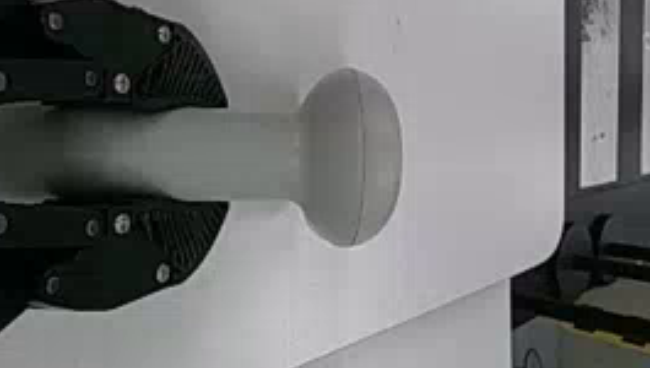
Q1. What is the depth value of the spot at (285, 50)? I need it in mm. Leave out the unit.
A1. 256

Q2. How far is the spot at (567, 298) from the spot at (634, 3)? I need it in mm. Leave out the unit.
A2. 1489

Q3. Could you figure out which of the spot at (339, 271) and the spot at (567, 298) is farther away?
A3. spot at (567, 298)

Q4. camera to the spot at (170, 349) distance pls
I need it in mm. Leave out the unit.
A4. 234

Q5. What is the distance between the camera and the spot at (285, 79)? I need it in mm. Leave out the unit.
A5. 258

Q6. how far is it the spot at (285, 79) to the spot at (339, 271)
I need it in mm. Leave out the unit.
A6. 105

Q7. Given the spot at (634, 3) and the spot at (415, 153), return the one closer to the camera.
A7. spot at (415, 153)

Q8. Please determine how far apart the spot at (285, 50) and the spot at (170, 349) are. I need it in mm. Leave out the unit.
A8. 141

